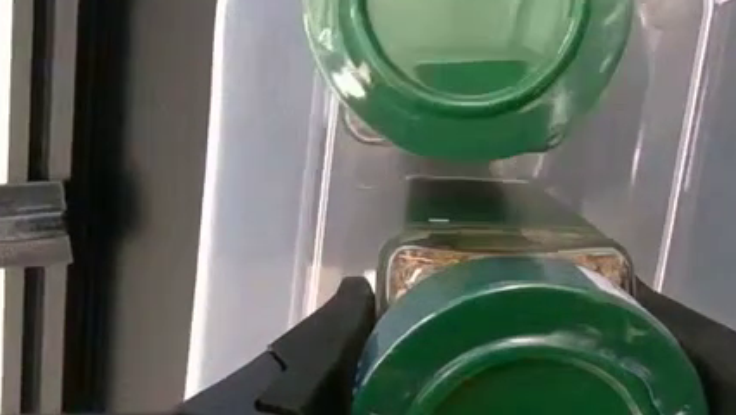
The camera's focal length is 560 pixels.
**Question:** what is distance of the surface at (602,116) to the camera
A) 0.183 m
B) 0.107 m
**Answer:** A

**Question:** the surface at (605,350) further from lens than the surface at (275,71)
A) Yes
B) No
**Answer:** B

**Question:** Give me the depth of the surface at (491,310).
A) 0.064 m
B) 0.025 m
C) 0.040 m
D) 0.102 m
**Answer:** A

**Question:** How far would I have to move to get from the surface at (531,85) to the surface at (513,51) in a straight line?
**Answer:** 0.005 m

